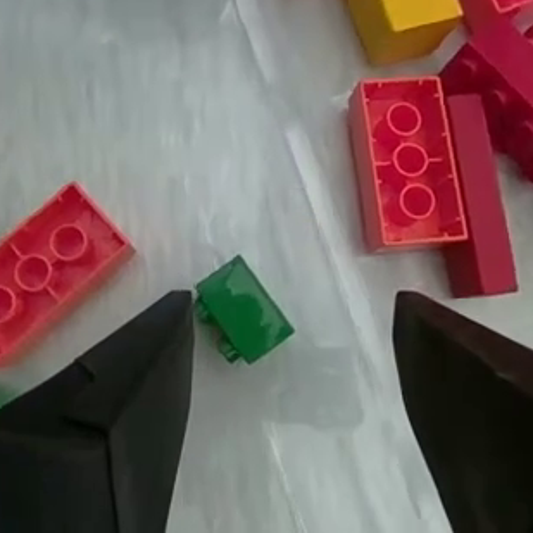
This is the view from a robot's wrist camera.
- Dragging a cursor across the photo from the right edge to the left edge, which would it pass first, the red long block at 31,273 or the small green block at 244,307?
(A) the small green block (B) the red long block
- A
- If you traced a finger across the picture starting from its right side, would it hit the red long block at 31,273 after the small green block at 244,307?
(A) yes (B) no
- A
